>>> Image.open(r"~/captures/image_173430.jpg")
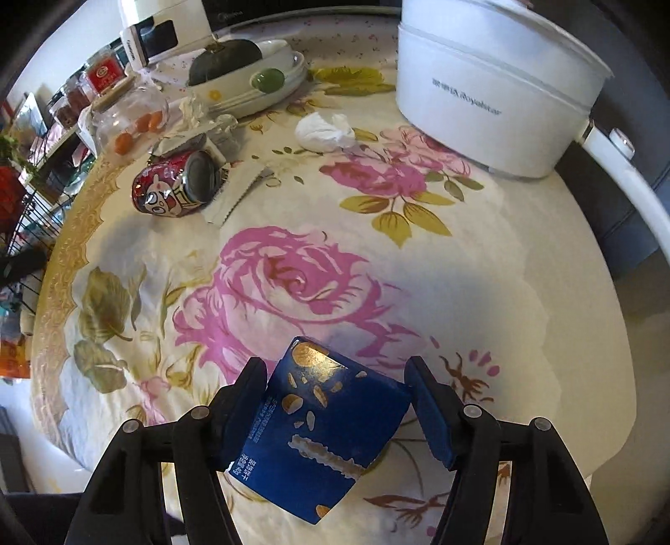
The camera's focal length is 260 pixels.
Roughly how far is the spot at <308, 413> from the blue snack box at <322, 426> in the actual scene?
I get 0.8 cm.

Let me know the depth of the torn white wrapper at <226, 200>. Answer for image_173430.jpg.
Depth: 20.0 cm.

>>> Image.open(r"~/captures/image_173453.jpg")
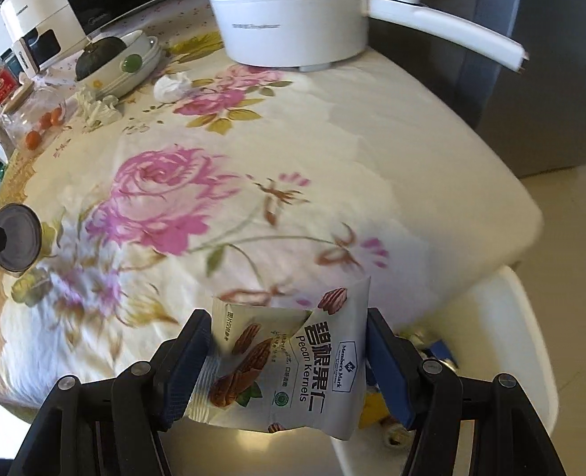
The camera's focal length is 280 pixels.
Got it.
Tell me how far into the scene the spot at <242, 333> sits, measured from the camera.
About 10.3 cm.

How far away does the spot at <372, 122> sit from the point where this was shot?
Close to 25.2 cm.

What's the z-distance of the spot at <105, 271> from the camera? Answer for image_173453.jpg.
Its depth is about 20.7 cm.

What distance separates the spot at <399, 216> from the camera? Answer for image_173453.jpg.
About 19.8 cm.

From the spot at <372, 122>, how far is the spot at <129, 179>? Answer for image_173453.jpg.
Somewhere around 26.0 cm.

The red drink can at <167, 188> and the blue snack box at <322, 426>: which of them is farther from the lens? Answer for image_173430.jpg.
The red drink can sits farther back.

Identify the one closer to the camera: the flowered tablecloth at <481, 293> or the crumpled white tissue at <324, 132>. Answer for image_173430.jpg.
Should be the flowered tablecloth.

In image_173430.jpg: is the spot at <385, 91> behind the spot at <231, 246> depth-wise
yep

